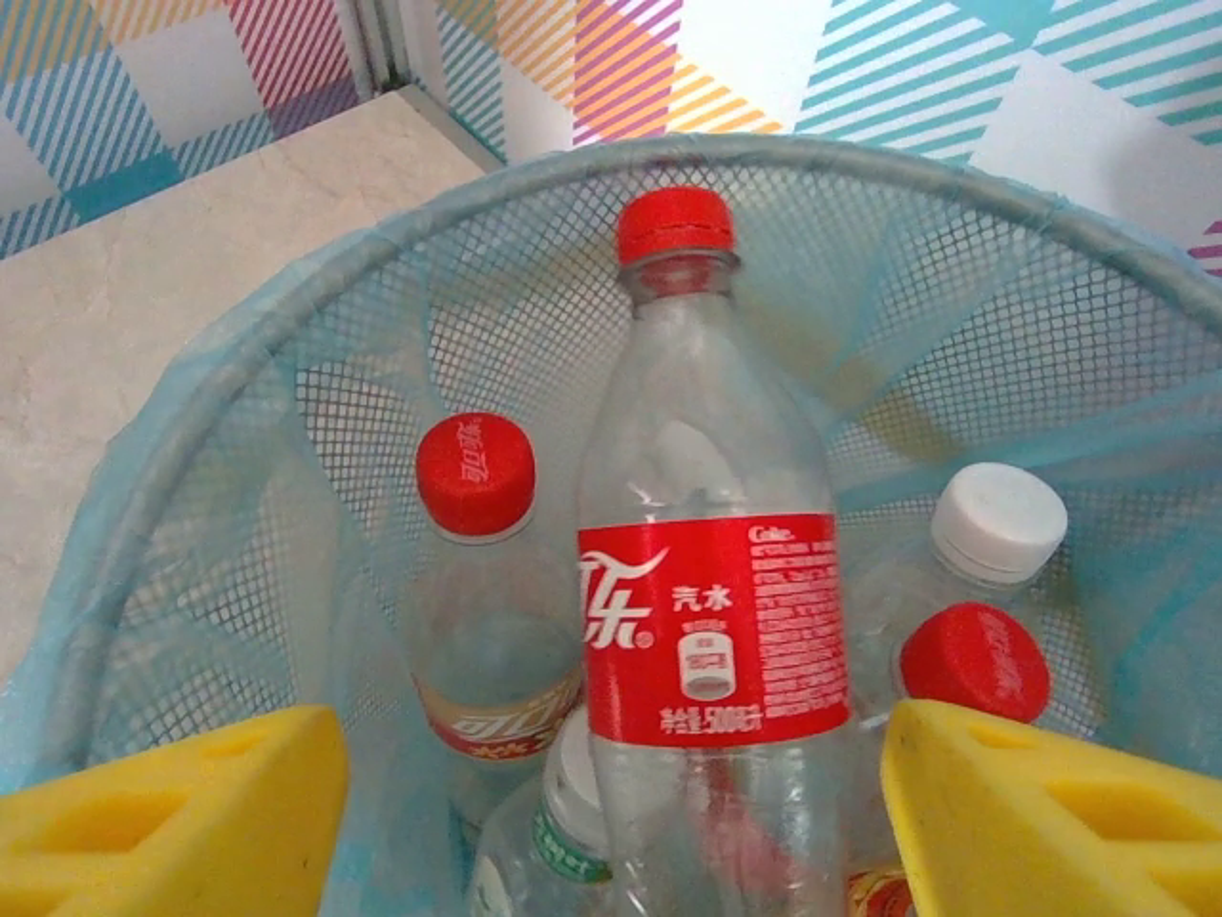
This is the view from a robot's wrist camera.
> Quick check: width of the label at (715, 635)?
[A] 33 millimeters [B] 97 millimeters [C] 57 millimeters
[C]
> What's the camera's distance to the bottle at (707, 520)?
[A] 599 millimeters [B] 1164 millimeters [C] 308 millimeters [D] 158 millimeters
[D]
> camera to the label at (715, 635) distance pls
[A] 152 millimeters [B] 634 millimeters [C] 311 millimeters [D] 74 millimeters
[A]
